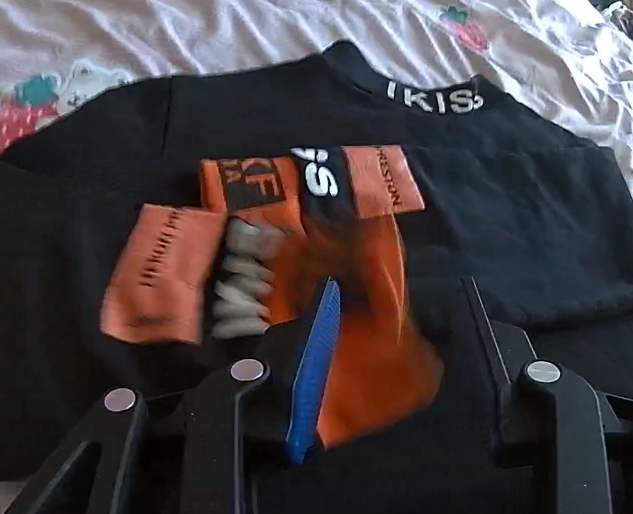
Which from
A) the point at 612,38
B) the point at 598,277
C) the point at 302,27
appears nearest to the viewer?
the point at 598,277

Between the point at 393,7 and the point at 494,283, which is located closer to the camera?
the point at 494,283

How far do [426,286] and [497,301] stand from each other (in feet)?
0.17

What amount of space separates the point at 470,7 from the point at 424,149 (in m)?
0.26

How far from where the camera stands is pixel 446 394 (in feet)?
0.64

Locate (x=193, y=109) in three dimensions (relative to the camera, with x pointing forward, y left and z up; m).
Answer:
(0.228, 0.073, 0.081)

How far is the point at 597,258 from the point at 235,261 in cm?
25.9

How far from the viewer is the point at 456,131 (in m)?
0.29

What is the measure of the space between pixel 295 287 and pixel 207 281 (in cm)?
3.7

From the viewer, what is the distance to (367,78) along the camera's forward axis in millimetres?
279

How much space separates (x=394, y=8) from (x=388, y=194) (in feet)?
0.75

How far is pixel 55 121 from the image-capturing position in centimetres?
19.9

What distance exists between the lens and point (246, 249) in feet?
0.61

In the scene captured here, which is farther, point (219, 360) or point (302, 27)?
point (302, 27)

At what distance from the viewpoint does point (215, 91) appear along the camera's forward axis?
0.784 feet

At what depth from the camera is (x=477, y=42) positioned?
374 mm

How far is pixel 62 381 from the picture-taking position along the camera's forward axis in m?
0.15

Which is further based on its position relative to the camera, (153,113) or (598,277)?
(598,277)

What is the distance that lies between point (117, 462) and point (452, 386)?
0.557 ft

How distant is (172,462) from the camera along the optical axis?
0.07m

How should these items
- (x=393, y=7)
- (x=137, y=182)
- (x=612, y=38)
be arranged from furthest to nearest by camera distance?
(x=612, y=38) → (x=393, y=7) → (x=137, y=182)

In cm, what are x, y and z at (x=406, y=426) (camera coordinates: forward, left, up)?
(18.3, -3.8, -7.9)

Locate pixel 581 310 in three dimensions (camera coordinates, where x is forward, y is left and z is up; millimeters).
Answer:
(244, -173, -42)
